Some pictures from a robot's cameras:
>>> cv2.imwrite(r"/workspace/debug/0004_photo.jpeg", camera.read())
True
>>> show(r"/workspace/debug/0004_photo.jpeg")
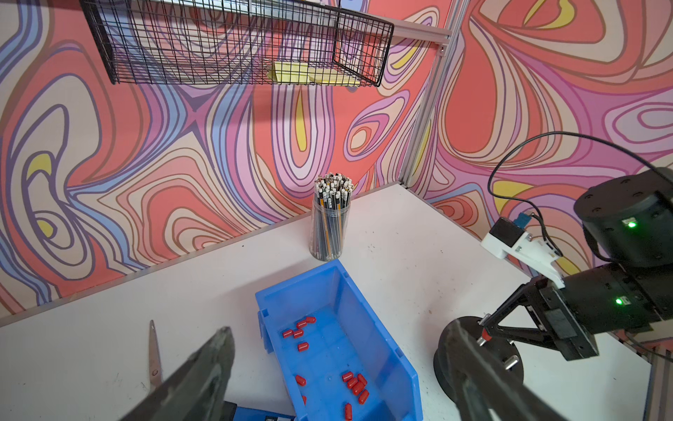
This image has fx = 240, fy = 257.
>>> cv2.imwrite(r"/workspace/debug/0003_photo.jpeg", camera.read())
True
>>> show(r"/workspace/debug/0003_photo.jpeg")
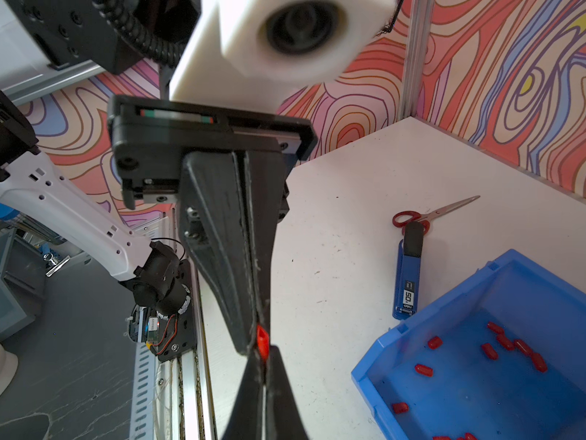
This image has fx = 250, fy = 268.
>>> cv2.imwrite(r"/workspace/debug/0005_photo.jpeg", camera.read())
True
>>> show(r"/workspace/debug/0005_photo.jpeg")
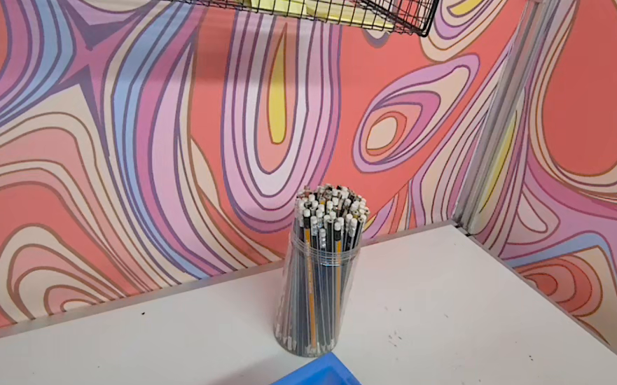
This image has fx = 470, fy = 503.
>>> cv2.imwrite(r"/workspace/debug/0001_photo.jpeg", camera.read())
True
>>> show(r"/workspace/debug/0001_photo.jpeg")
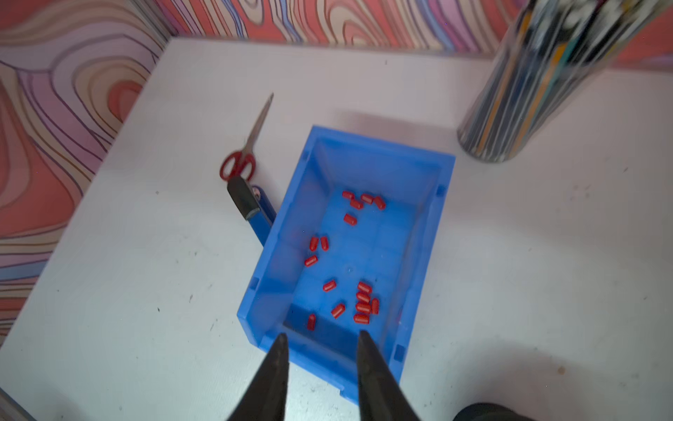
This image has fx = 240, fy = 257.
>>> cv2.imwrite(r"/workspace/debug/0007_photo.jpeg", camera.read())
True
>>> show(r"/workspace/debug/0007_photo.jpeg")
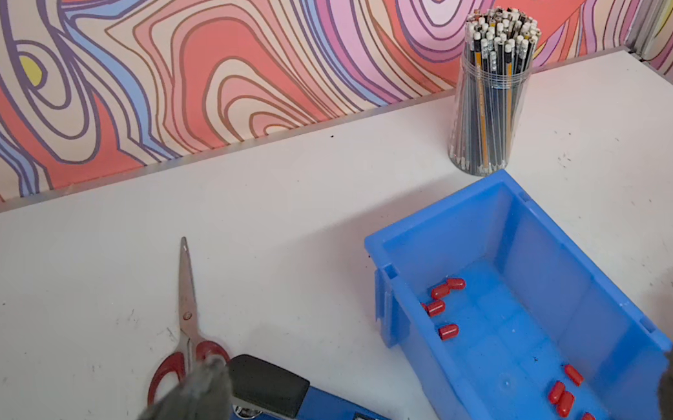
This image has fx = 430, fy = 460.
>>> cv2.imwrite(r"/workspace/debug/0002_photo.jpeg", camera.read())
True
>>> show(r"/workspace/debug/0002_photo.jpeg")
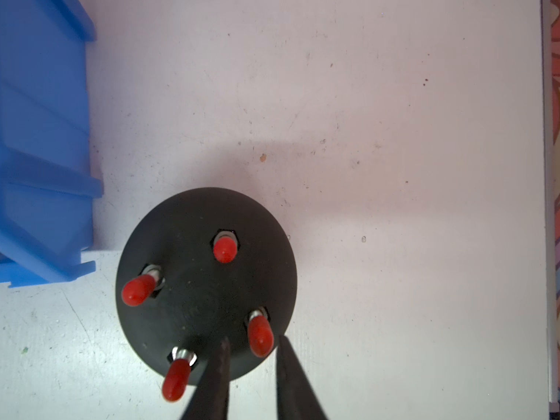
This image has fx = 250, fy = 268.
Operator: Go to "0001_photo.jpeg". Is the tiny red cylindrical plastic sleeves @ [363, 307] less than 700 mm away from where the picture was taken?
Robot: yes
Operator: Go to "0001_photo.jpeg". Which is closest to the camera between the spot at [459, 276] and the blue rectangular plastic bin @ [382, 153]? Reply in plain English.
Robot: From the camera's viewpoint, the closer of the spot at [459, 276] and the blue rectangular plastic bin @ [382, 153] is the blue rectangular plastic bin @ [382, 153].
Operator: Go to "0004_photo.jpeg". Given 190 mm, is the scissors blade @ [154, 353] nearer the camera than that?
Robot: no
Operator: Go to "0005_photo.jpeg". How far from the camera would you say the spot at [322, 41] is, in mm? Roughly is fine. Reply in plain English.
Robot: Along the camera's viewing axis, the spot at [322, 41] is 632 mm out.
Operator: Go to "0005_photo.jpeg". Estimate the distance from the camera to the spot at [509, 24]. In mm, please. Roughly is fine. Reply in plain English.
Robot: Along the camera's viewing axis, the spot at [509, 24] is 794 mm out.
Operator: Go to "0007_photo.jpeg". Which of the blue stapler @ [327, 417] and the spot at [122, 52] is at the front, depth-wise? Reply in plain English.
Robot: From the camera's viewpoint, the closer of the blue stapler @ [327, 417] and the spot at [122, 52] is the blue stapler @ [327, 417].
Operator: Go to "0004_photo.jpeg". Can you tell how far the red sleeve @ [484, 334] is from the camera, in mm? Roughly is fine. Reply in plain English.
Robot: The red sleeve @ [484, 334] lies at roughly 346 mm from the camera.
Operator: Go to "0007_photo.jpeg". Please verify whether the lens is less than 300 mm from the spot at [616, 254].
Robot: no
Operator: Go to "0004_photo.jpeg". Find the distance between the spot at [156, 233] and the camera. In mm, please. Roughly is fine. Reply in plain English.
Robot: Along the camera's viewing axis, the spot at [156, 233] is 496 mm out.
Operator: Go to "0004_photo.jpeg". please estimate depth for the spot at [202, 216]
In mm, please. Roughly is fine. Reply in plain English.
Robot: Measured from the camera, the spot at [202, 216] is 540 mm away.
